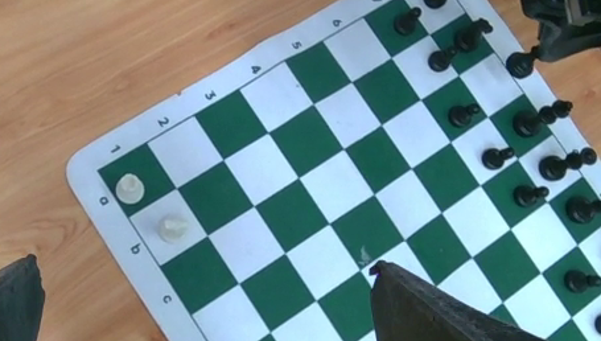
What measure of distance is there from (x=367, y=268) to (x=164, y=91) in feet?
0.596

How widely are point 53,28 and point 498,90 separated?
322 millimetres

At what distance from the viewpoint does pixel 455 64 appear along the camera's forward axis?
0.447m

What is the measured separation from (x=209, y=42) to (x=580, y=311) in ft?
1.054

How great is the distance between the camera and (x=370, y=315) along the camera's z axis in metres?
0.385

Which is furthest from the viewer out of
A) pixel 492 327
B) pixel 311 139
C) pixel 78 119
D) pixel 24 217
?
pixel 311 139

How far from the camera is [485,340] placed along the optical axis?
0.098m

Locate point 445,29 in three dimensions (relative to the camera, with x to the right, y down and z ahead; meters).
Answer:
(0.105, -0.104, 0.452)

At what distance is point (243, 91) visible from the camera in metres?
0.397

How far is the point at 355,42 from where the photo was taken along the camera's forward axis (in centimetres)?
42.9

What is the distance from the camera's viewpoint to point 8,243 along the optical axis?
332 mm

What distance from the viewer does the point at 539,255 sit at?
1.409ft

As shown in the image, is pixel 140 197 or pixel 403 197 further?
pixel 403 197

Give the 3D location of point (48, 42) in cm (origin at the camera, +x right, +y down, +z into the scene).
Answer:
(-16.9, -8.6, 36.7)

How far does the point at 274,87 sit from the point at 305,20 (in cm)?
5.8

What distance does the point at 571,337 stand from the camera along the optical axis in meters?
0.422

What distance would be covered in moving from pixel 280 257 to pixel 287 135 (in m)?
0.084

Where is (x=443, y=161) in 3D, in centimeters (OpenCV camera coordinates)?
(9.9, -0.5, 42.5)

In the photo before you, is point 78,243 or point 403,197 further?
point 403,197

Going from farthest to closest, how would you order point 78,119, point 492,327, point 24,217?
1. point 78,119
2. point 24,217
3. point 492,327

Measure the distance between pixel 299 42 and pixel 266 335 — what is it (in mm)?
204

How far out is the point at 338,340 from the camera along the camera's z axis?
1.231ft

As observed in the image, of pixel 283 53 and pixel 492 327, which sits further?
pixel 283 53
